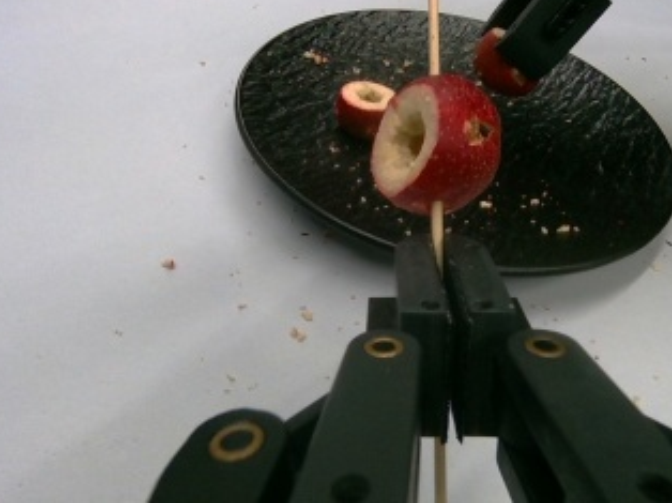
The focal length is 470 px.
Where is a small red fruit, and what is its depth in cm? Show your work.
Pixel: (435, 155)
Endpoints: (435, 75), (435, 200)
Size in pixels = 200 - 75 = 125 px
True size ~ 2.3 cm
Distance = focal length * true size / size in pixels = 470 * 2.3 / 125 = 8.6 cm
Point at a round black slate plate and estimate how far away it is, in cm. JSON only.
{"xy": [576, 204], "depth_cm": 20.1}
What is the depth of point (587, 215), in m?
0.194
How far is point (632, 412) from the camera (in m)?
0.056
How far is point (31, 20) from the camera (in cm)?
26.4
